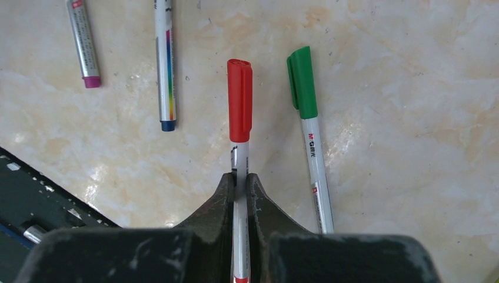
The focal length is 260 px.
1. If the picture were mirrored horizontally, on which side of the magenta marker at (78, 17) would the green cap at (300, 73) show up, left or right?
left
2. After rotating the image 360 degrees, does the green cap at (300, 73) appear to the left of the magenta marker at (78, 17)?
no
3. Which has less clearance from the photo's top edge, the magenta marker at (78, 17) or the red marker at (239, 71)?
the magenta marker
